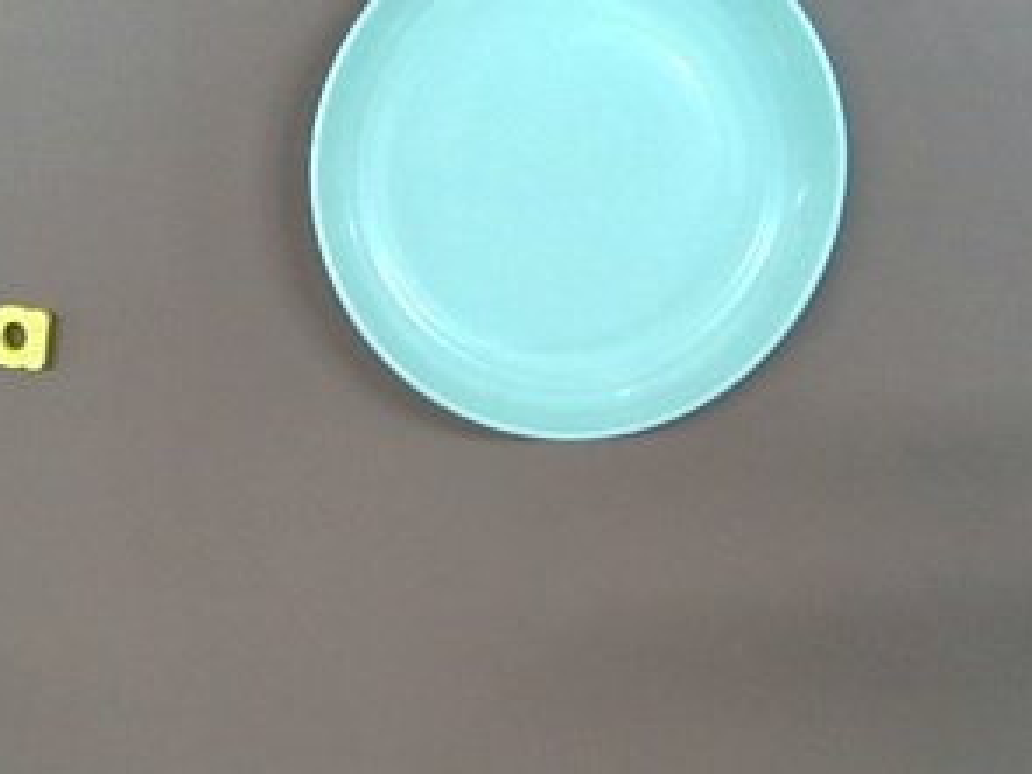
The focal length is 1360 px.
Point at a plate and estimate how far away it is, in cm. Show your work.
Location: (575, 176)
Opposite edges: (313, 166), (844, 166)
Span in pixels = 844 - 313 = 531 px
Physical span ≈ 19.7 cm
Depth = focal length × physical span / span in pixels = 1360 × 19.7 / 531 = 50.5 cm
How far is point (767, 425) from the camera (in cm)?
54.8
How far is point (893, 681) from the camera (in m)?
0.57
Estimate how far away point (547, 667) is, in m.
0.57
